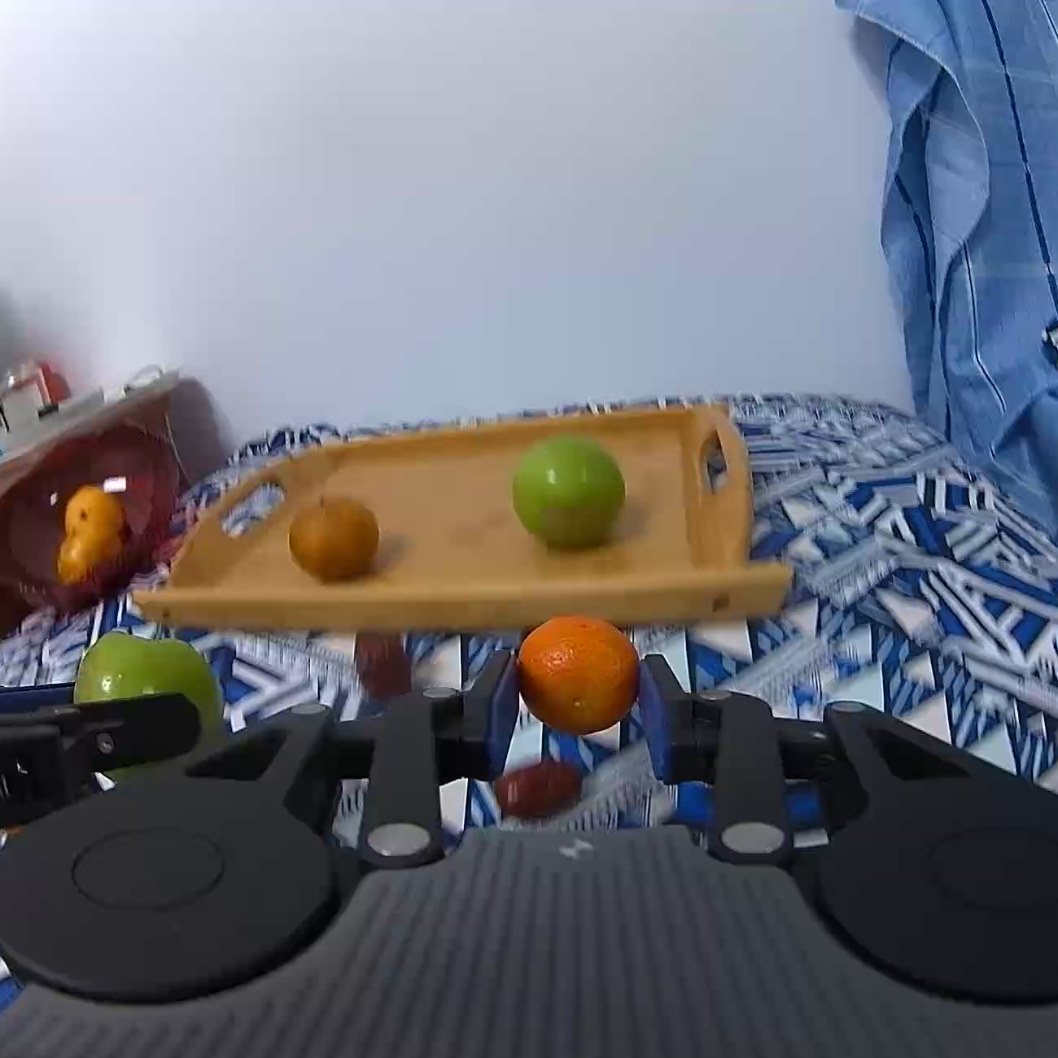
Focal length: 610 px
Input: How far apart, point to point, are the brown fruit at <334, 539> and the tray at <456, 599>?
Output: 8.9 cm
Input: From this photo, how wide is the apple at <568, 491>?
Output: 6.0 cm
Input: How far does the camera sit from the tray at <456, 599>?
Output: 27.2 cm
